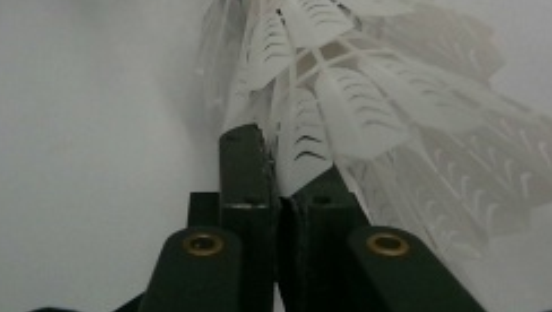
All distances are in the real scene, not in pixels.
The point at (132, 50) lies at a distance from the point at (322, 281) of about 10.9 cm.
Measured from the camera, the point at (132, 50) is 15.3 cm away.
The distance from the point at (240, 5) to the point at (376, 267) is 8.3 cm.
The camera is separated from the point at (528, 292) by 13.0 cm.
In this photo, of the point at (322, 281) and the point at (191, 188), the one closer to the camera is the point at (322, 281).
From the camera, the point at (75, 7) is more distant than the point at (376, 267) by 9.8 cm.
Looking through the camera, the point at (240, 5) is about 12.3 cm away.
